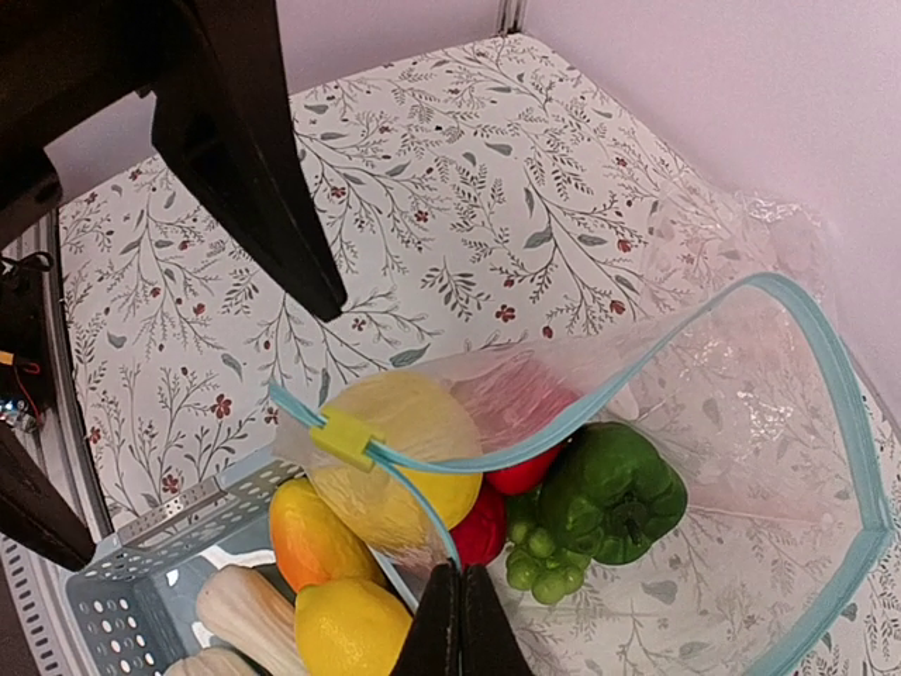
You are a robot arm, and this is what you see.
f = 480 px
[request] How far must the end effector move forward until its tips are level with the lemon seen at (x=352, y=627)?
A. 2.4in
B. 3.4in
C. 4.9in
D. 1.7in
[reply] A.
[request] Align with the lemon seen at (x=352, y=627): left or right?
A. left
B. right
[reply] A.
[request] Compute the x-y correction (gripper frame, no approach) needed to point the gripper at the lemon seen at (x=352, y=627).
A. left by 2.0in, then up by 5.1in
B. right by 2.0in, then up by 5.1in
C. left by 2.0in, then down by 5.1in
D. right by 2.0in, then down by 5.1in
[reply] C.
